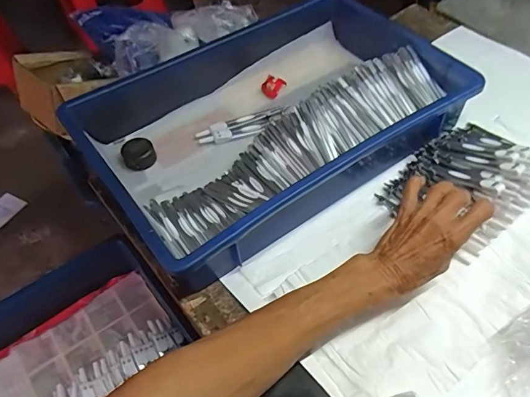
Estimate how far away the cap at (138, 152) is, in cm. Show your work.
Opposite edges: (120, 154), (156, 154)
Physical span ~ 4.4 cm
Span in the image = 156 - 120 = 36 px
Focal length ~ 430 px
Distance = focal length * physical span / span in the image = 430 * 4.4 / 36 = 52.6 cm
